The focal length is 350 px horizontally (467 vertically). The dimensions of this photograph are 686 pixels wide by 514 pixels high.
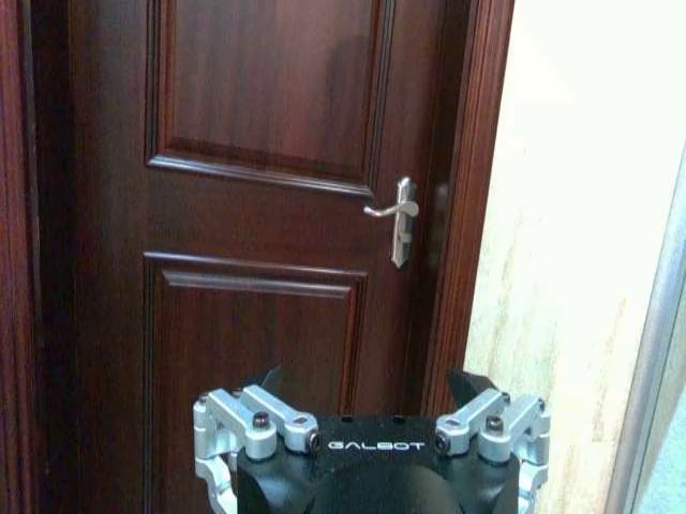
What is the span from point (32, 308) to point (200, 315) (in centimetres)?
26.4

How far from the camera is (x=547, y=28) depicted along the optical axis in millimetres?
688

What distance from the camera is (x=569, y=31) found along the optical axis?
0.700 m

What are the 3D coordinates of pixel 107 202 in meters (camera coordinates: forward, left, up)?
(0.654, 0.452, 0.082)

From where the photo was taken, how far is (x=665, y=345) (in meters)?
0.841

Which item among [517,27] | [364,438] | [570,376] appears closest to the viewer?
[364,438]

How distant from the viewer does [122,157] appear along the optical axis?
2.124 feet

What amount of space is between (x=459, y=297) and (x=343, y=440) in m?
0.611

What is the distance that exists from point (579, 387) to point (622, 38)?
23.50 inches

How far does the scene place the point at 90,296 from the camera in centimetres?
67.3

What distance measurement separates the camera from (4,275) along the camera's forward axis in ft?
1.810

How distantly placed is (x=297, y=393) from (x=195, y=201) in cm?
38.2

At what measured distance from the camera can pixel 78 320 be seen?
0.672 meters

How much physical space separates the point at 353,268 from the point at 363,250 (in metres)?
0.038

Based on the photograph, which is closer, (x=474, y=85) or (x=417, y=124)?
(x=474, y=85)

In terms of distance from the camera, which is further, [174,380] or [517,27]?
[174,380]

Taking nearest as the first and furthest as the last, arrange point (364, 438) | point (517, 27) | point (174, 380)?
1. point (364, 438)
2. point (517, 27)
3. point (174, 380)

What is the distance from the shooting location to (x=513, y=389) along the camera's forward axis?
0.800 metres

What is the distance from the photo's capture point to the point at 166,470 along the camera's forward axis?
76.7 centimetres

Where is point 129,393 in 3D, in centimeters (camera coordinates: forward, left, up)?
(71.9, 45.4, -20.6)

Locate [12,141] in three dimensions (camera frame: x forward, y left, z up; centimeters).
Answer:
(53.0, 51.1, 13.6)

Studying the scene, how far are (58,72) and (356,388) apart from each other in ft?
2.381

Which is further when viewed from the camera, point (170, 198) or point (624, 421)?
point (624, 421)
